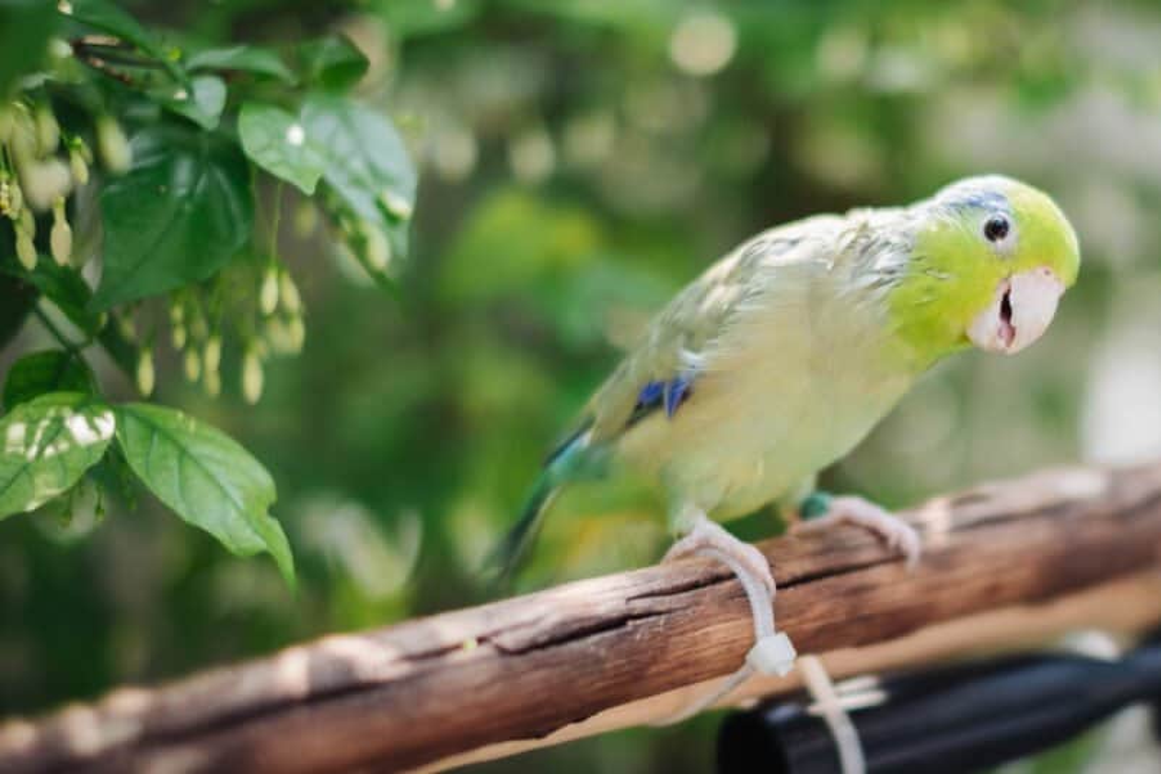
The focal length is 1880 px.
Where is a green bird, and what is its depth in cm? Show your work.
Pixel: (811, 358)
Edge pixels: (495, 557), (1056, 206)
Size in pixels = sqrt((1056 - 495)^2 + (557 - 206)^2) = 662 px
Actual size ≈ 11.3 cm
Distance from the camera = focal length * actual size / size in pixels = 1880 * 11.3 / 662 = 32.1 cm
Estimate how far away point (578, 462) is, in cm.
35.4
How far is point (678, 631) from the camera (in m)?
0.30
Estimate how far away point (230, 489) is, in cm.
27.4
